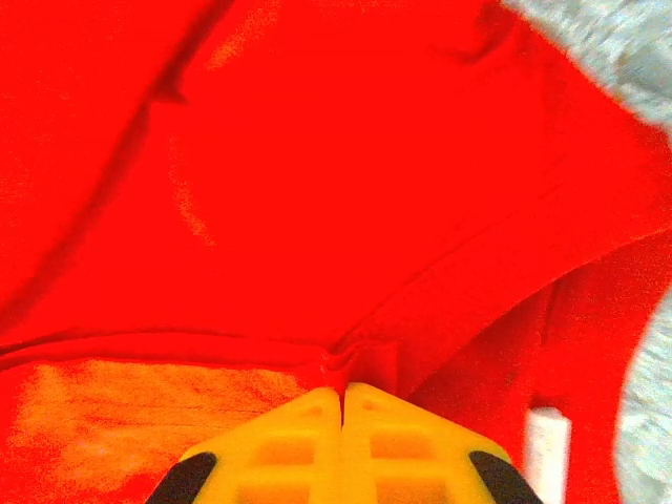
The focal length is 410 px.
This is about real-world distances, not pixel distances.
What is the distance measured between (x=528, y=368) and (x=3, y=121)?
0.18 m

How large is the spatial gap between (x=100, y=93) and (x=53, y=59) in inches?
0.78

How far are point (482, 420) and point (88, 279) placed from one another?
131 millimetres

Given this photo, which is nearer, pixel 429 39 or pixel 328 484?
pixel 328 484

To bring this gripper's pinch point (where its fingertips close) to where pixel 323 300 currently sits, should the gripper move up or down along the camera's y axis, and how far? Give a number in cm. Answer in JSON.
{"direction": "up", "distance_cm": 2.1}

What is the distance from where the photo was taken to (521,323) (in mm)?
120

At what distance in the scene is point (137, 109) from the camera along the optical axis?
0.13 metres

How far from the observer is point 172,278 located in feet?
0.43

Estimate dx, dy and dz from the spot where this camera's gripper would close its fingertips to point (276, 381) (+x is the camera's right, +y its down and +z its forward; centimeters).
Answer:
(-1.9, 0.4, 3.1)

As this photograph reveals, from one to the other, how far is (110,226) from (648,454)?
18.1cm

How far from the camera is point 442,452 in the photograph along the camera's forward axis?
64 mm

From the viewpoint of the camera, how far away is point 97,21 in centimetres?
13.0

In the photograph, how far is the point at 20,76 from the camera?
13.2 centimetres

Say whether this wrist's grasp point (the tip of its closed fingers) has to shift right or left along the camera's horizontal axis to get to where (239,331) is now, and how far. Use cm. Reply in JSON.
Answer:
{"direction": "left", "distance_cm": 3.1}

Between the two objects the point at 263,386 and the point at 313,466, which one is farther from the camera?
the point at 263,386

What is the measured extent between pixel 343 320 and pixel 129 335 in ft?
0.23

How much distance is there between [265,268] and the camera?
126 millimetres

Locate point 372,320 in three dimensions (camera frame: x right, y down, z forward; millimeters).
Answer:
(10, 20, 122)

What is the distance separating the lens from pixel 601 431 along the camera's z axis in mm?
121

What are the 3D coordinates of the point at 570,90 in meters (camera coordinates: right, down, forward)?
(0.068, -0.047, 0.118)

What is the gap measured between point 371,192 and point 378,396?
6.2 centimetres

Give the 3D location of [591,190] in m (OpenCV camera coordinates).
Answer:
(0.072, -0.017, 0.114)

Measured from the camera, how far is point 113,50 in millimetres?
129

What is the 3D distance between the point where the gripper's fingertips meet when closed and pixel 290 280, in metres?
0.04
